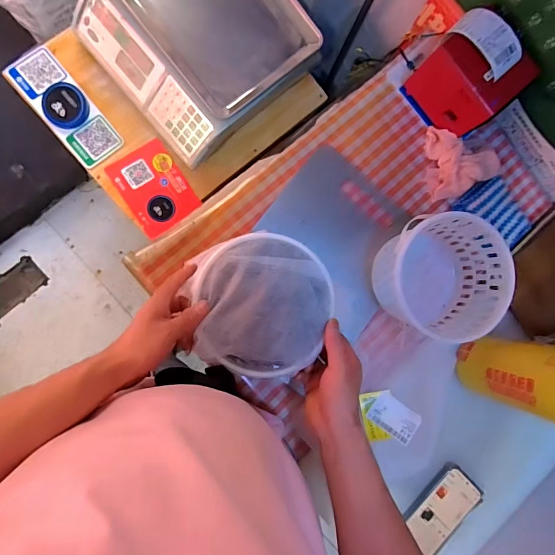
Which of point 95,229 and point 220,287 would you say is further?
point 95,229

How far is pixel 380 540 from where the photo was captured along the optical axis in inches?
15.26

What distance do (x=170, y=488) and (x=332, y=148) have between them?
1.722 ft

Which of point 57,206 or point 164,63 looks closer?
point 164,63

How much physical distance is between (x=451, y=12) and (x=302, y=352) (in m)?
0.591

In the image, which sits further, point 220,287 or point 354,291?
point 354,291

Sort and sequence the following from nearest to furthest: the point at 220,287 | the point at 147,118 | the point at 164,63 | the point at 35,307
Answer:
the point at 220,287 < the point at 164,63 < the point at 147,118 < the point at 35,307

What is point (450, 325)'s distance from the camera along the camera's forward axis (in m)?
0.598

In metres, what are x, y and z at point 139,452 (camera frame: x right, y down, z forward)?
(-0.104, 0.132, 0.298)

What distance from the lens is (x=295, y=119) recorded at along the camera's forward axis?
0.807 meters

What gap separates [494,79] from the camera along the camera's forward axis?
1.817ft

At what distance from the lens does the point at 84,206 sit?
4.386 ft

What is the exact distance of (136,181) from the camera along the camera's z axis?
2.416 feet

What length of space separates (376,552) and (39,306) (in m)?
1.293

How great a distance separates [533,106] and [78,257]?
51.55 inches

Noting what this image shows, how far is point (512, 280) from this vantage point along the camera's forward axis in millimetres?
554

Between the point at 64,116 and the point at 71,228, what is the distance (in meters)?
0.708

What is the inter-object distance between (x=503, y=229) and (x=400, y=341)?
270mm

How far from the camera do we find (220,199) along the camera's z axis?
2.013ft

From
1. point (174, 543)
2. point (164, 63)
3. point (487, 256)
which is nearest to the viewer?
point (174, 543)

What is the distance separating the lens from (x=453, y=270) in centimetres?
64.9

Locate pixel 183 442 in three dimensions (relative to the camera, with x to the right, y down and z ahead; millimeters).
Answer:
(-76, 133, 319)

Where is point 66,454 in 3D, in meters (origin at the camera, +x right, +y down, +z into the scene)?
(-0.165, 0.138, 0.310)
